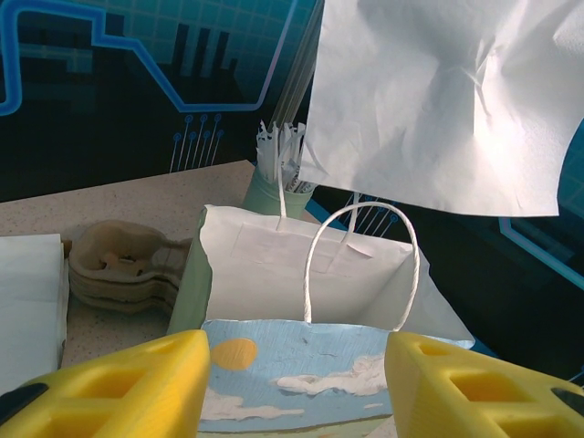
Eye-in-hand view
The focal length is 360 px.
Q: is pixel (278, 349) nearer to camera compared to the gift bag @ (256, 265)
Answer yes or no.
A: yes
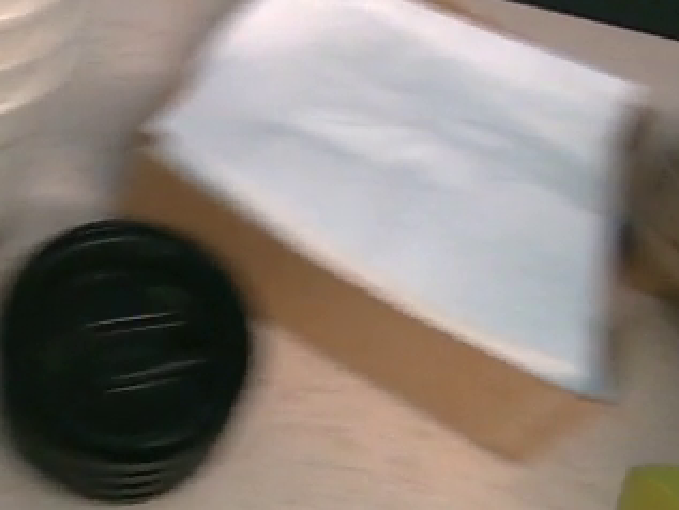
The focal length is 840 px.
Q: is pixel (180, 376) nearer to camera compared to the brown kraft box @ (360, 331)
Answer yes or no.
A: yes
